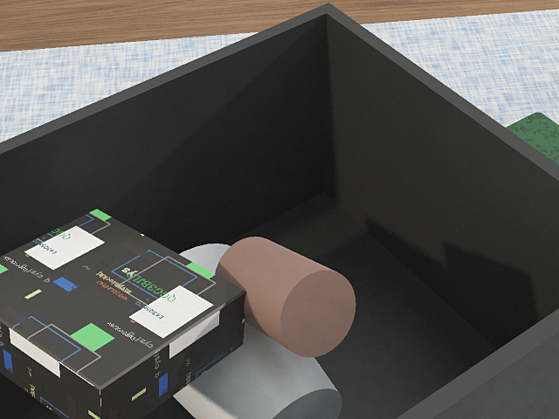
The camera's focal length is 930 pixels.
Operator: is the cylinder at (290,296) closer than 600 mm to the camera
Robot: yep
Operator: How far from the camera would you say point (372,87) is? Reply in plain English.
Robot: Somewhere near 434 mm.
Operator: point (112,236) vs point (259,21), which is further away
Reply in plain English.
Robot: Point (259,21) lies farther out.
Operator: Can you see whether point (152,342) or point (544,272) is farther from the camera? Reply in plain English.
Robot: Point (544,272), I'd say.
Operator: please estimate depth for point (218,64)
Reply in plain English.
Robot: 417 mm.
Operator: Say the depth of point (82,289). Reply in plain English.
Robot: The camera is 342 mm from point (82,289).
